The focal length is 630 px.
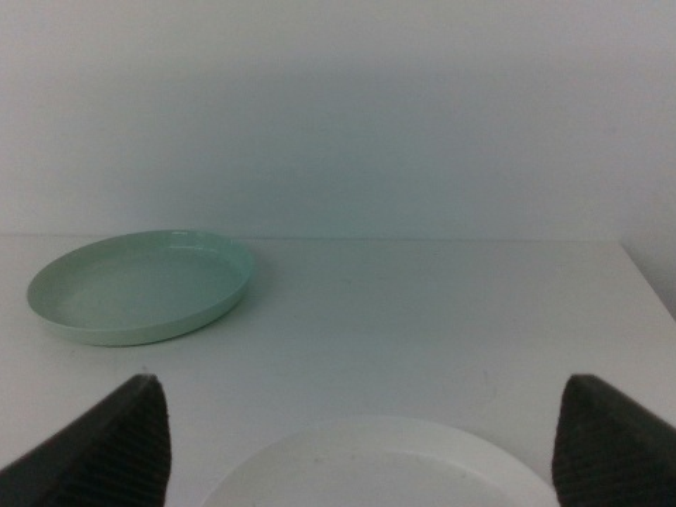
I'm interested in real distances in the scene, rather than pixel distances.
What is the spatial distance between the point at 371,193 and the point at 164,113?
21.6 centimetres

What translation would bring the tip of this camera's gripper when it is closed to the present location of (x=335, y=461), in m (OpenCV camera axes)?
(-0.005, 0.088, 0.251)

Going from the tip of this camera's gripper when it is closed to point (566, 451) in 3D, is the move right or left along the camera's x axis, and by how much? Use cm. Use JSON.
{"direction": "right", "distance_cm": 3.7}

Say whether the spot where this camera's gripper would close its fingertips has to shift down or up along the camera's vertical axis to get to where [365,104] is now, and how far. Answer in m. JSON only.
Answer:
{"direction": "up", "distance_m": 0.172}

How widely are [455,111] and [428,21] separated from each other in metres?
0.084

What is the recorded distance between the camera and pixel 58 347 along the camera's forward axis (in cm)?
47.6

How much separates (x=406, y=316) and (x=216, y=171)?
0.820 feet

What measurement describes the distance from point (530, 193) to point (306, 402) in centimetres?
33.4

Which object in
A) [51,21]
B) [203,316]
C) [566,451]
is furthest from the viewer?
[51,21]

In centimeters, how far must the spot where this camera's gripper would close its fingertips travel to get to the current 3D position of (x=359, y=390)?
31.9

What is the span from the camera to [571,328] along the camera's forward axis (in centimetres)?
50.4

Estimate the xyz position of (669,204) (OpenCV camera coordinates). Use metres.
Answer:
(0.319, -0.047, 0.626)

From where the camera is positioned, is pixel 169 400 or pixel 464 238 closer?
pixel 169 400

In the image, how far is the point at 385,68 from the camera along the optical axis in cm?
58.5

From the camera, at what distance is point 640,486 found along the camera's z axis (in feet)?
0.300

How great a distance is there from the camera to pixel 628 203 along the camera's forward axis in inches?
24.71

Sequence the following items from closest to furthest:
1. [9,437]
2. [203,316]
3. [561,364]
[9,437]
[561,364]
[203,316]

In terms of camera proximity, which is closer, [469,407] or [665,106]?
[469,407]

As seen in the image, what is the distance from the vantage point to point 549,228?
64.4 centimetres

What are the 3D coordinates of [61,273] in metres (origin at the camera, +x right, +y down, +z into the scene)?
(-0.250, 0.018, 0.570)

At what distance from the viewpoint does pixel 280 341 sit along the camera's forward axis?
1.603 ft

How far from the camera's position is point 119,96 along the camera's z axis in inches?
23.88

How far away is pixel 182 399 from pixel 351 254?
25.7 cm

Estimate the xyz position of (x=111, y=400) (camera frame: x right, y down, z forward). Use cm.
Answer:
(-3.6, 2.4, 10.2)

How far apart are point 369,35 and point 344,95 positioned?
0.057m

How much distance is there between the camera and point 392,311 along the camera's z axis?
52.8 centimetres
